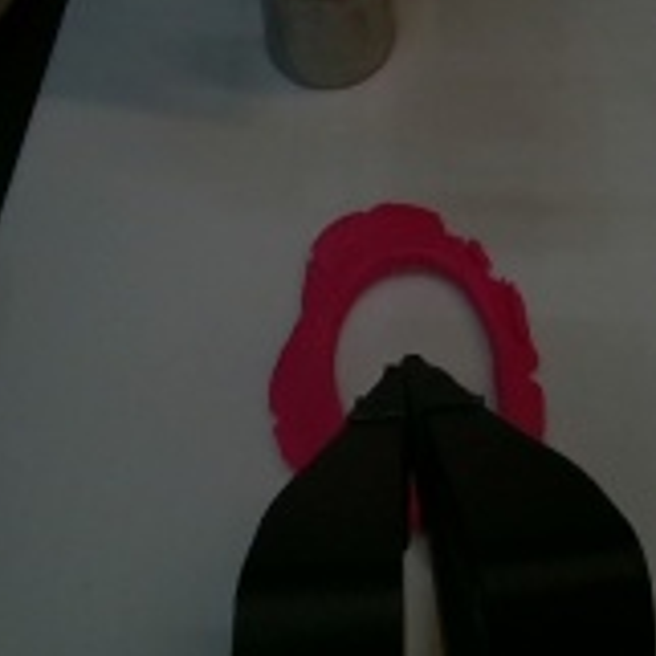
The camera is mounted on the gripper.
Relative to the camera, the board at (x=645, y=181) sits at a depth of 0.219 m.
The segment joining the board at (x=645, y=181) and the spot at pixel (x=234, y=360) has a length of 0.152 m.
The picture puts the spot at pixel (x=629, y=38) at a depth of 0.249 m.
